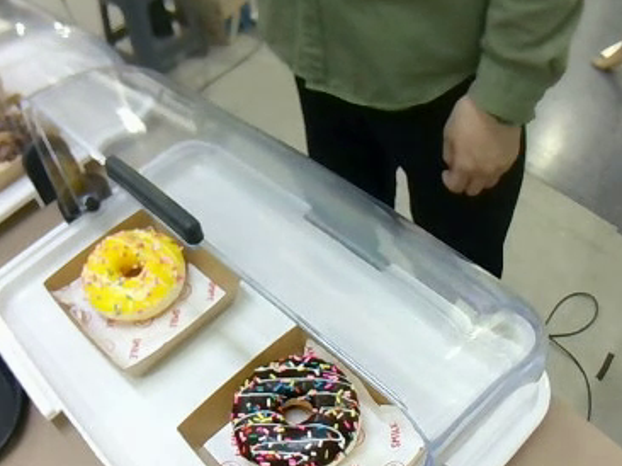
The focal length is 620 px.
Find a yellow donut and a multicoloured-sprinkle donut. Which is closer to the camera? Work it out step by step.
Yellow donut: at (136, 269), depth ≈ 53.2 cm
Multicoloured-sprinkle donut: at (306, 383), depth ≈ 43.3 cm
Depths: 43.3 < 53.2
Closer: multicoloured-sprinkle donut
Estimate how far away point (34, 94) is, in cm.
45.4
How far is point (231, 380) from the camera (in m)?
0.449
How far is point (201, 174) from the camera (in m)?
0.386
